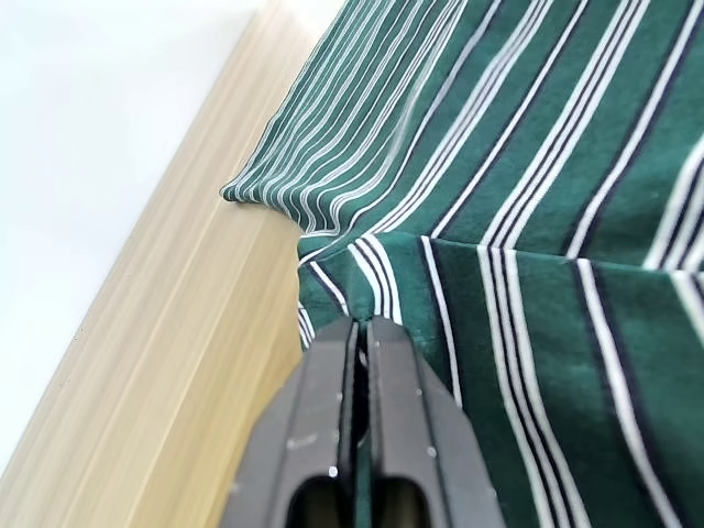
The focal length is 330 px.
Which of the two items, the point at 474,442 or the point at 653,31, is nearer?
the point at 474,442

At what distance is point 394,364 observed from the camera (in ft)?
0.230

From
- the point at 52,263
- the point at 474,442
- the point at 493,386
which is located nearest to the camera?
the point at 474,442

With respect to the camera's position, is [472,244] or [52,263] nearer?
[472,244]

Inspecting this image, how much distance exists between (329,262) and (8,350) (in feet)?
1.980

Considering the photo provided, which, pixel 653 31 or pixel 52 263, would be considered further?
pixel 52 263

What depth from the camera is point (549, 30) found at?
0.111 metres

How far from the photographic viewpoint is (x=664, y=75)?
0.248 ft

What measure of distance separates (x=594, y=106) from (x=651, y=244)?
0.043 meters

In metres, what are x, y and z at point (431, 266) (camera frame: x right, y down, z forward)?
(0.021, -0.006, 0.097)

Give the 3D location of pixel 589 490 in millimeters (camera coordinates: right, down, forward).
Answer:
(44, 39, 63)

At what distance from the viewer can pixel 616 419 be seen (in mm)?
60

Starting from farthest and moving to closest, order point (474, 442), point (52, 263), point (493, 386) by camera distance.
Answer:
1. point (52, 263)
2. point (493, 386)
3. point (474, 442)

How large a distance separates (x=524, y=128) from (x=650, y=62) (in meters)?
0.030

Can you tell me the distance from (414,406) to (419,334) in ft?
0.120

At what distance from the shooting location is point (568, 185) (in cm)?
8.1

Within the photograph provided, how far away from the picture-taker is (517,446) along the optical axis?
7.4cm

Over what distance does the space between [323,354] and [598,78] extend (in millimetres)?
101

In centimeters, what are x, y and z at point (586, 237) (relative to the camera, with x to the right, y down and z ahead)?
(5.0, -1.1, 7.3)

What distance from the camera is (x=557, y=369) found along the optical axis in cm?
6.9

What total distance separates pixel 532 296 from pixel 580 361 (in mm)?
16

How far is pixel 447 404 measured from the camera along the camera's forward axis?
0.202ft

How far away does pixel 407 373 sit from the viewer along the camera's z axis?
0.221 ft
